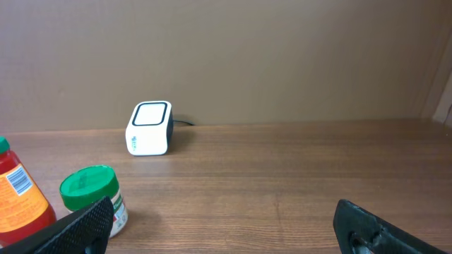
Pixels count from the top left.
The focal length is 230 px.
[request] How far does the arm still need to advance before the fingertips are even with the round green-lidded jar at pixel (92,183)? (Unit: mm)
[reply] Looks like 159 mm.
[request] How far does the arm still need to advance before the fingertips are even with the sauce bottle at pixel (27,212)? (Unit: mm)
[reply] Looks like 132 mm.
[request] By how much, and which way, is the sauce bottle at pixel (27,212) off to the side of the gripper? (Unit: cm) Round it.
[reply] 24 cm to the left or so.
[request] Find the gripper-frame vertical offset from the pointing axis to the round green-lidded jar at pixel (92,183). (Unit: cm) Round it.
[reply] Move the gripper 12 cm down.
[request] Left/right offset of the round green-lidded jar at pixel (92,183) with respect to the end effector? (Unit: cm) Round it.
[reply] Should be 17 cm to the left.
